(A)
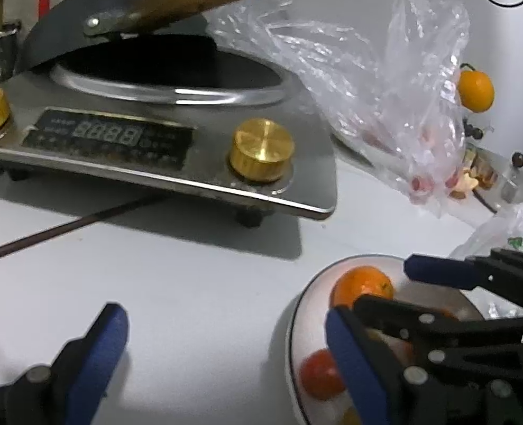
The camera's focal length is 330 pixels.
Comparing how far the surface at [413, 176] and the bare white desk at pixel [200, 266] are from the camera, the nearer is the bare white desk at pixel [200, 266].
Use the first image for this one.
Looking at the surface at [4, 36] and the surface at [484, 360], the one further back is the surface at [4, 36].
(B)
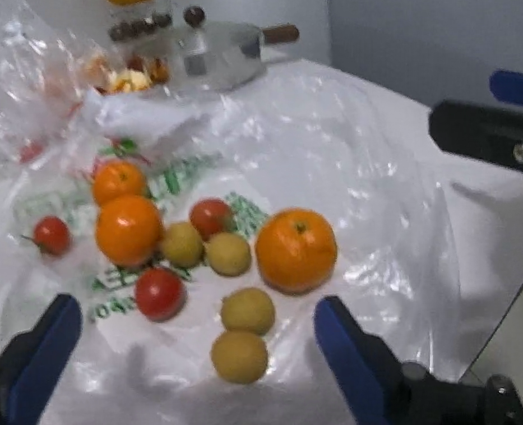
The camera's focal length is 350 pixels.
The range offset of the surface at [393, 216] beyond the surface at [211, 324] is 4.3 cm.
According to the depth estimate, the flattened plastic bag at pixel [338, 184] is 24.7 cm from the camera.
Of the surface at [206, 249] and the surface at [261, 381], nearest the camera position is the surface at [261, 381].
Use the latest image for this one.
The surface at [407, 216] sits 21.6 cm from the camera.
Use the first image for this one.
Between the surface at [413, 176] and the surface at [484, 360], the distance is 34.0 cm.
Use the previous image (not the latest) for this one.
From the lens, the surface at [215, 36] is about 35.3 cm away.
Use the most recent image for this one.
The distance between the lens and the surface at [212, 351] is 14.4 cm.
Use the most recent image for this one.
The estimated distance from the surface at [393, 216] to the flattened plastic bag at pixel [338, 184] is 4.9 cm.
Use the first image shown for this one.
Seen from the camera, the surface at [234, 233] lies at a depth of 26.3 cm.
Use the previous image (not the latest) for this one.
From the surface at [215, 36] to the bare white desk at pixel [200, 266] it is 28.4 cm.
